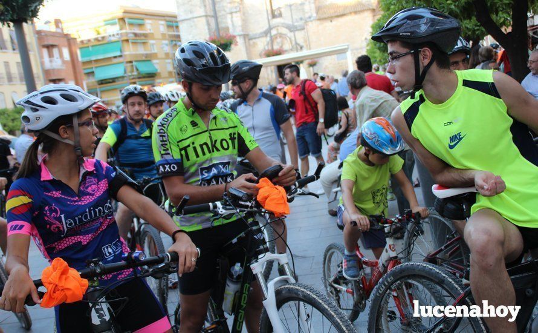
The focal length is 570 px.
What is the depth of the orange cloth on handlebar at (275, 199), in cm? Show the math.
Opposite edges: (256, 185), (290, 209)
Real size ≈ 20.9 cm
Size in the image = √((290 - 256)² + (209 - 185)²) = 42 px
Depth = focal length × real size / size in the image = 570 × 20.9 / 42 = 283.6 cm
